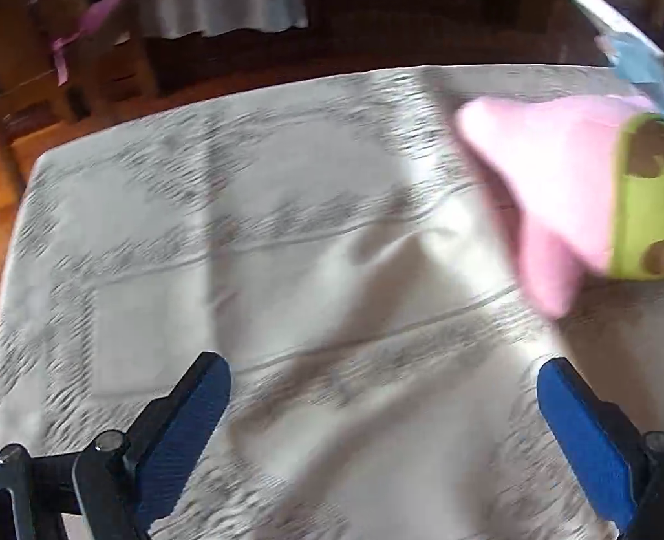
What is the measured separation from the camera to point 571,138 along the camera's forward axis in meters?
0.232

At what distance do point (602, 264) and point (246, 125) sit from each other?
0.342 meters

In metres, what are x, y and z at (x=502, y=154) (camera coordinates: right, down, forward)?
(0.142, -0.096, 0.302)

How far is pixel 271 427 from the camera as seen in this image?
0.227 m

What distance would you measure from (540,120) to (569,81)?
0.276 m

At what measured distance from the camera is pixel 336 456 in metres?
0.216

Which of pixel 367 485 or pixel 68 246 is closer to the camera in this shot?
pixel 367 485

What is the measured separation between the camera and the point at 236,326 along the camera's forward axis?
262 millimetres

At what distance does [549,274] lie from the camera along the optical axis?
230 millimetres

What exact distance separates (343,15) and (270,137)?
1483 millimetres

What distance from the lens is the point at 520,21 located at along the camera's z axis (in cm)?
146.8

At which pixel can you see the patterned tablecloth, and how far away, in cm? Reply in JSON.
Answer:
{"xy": [264, 211], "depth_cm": 31.5}

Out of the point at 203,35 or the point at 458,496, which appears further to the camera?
the point at 203,35

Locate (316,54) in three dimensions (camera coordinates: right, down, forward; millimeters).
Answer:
(-70, -740, 1230)

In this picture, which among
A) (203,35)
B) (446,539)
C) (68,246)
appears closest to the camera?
(446,539)

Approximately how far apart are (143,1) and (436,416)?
1.303 metres

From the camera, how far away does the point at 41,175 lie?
357 mm

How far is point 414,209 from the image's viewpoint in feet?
1.006
